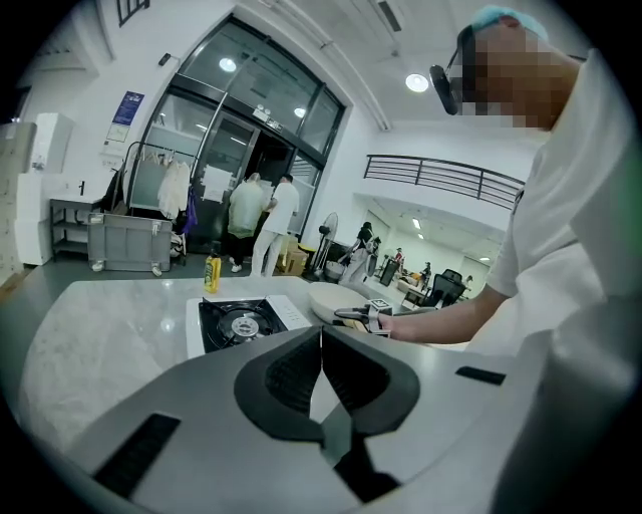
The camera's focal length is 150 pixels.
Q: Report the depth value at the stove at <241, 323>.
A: 33.4 cm
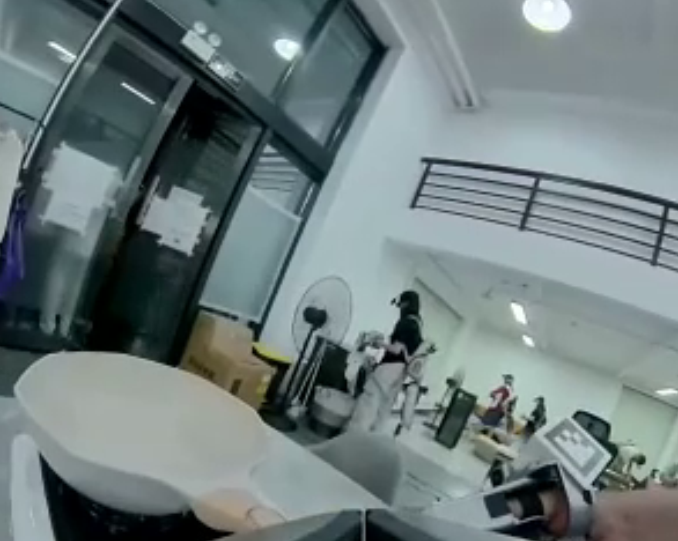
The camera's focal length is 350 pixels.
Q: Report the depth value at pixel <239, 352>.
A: 303.9 cm
